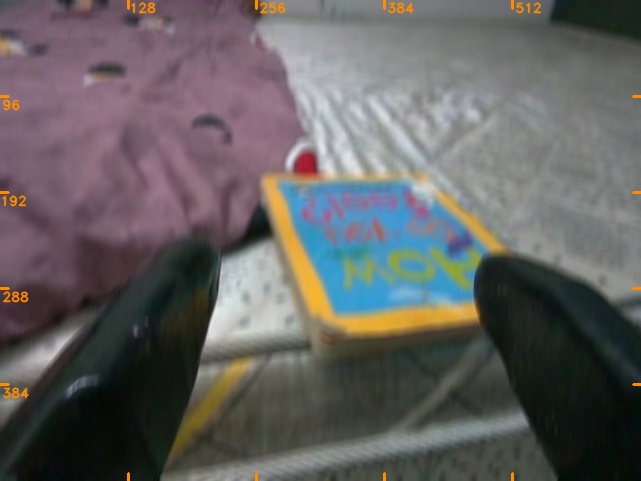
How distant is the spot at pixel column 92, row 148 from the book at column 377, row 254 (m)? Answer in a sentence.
As the crow flies, the book at column 377, row 254 to the spot at pixel column 92, row 148 is 0.191 m.

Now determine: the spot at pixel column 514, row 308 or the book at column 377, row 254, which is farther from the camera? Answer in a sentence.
Given the spot at pixel column 514, row 308 and the book at column 377, row 254, the farther one from the lens is the book at column 377, row 254.

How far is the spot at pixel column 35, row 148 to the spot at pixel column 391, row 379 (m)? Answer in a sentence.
As the crow flies, the spot at pixel column 35, row 148 to the spot at pixel column 391, row 379 is 0.238 m.

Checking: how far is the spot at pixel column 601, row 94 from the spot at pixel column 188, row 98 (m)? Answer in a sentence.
The spot at pixel column 188, row 98 lies at a distance from the spot at pixel column 601, row 94 of about 0.676 m.

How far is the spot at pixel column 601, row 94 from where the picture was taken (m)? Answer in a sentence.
The camera is separated from the spot at pixel column 601, row 94 by 0.698 m.

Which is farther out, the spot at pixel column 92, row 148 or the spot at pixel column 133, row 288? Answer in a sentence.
Of the spot at pixel column 92, row 148 and the spot at pixel column 133, row 288, the camera is farther from the spot at pixel column 92, row 148.

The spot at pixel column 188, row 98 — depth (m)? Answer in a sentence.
The estimated depth of the spot at pixel column 188, row 98 from the camera is 0.491 m.

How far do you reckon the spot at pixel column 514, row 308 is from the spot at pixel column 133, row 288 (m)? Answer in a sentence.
The real-world distance between the spot at pixel column 514, row 308 and the spot at pixel column 133, row 288 is approximately 0.073 m.

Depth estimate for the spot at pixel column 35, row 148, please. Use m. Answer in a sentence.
The spot at pixel column 35, row 148 sits 0.230 m from the camera.

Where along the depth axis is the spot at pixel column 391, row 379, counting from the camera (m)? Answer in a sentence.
The distance from the camera to the spot at pixel column 391, row 379 comes out to 0.227 m.

